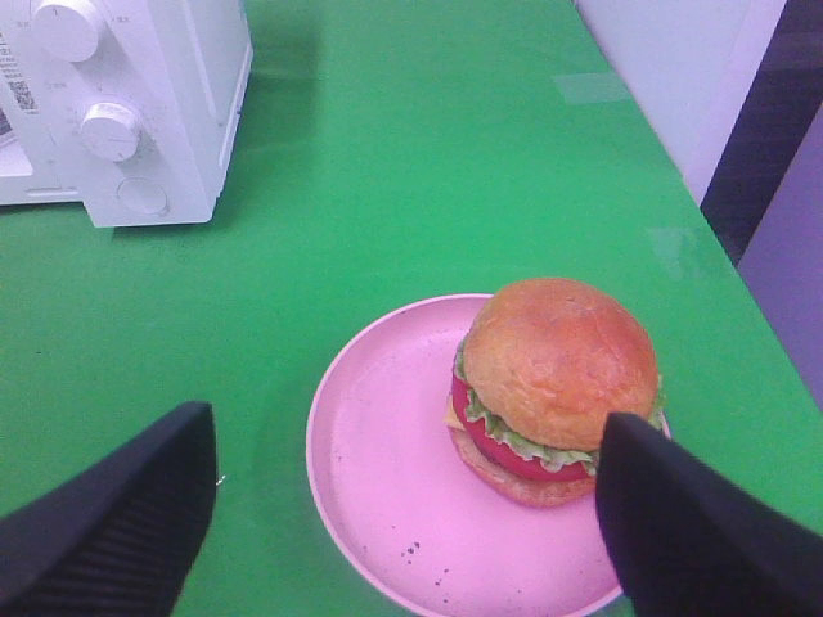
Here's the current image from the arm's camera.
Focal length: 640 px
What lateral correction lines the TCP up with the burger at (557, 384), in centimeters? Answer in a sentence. Measured sideways from the fingers, the position of the burger at (557, 384) is 6.6 centimeters right.
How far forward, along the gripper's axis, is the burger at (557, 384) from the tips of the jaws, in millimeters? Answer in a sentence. Depth-wise, along the approach, the burger at (557, 384) lies in front of the fingers by 142 millimeters.
